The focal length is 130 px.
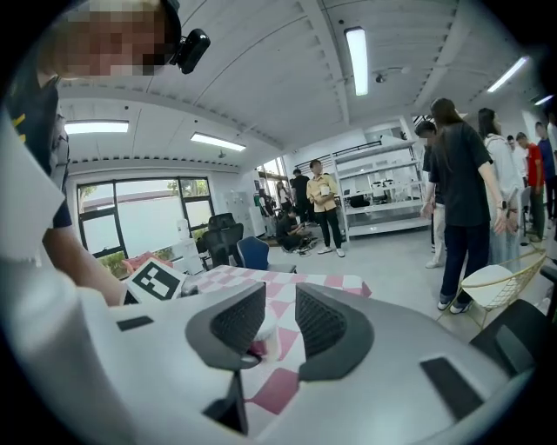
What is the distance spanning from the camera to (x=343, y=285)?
370 mm

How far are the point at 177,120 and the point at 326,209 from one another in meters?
2.980

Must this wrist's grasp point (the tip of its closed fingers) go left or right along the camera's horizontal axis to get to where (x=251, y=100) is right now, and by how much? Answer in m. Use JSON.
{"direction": "left", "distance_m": 0.426}

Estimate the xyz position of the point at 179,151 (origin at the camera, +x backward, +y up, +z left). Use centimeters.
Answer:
(-245.8, 161.8, 232.2)

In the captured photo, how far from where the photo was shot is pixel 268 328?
134 mm

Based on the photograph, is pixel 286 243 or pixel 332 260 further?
pixel 286 243

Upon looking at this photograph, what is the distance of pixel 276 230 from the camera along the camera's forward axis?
2961 mm

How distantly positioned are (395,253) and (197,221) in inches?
182.06

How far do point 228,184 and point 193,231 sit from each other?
6.330 feet

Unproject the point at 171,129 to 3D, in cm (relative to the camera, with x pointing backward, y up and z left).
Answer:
(-169.1, 162.8, 191.5)

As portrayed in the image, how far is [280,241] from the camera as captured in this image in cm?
289.1

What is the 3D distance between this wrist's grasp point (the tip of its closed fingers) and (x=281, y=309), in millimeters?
312

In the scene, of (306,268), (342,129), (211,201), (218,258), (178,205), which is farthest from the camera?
(211,201)

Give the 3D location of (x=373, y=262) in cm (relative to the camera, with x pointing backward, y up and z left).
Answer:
(-164.3, -61.6, -140.2)

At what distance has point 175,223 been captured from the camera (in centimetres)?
298.2

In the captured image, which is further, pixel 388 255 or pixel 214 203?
pixel 214 203

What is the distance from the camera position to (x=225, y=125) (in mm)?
1937

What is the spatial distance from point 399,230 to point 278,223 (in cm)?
274.9

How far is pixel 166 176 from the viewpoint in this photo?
279.7 centimetres

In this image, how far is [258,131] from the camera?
2.668 meters

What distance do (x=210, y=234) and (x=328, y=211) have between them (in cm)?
185.6

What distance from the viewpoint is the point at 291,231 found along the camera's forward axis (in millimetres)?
2919

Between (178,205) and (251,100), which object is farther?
(178,205)

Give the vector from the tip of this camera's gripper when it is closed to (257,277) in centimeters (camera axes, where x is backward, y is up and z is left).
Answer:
(-46.0, -20.9, 9.0)

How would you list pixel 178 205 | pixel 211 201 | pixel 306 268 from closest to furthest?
pixel 306 268, pixel 178 205, pixel 211 201

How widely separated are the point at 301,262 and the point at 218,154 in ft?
11.317

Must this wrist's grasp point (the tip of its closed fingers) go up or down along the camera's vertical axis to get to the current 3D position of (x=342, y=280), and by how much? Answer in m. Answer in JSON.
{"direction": "down", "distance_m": 0.151}
